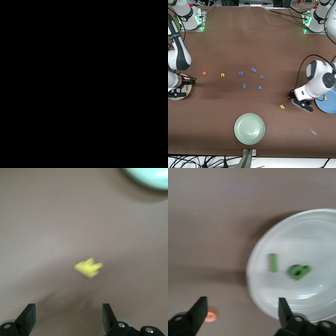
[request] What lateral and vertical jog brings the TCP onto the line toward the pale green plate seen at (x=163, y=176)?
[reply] 0.168 meters right, 0.198 meters up
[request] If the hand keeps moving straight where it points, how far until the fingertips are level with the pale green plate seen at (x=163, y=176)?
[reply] Roughly 0.108 meters
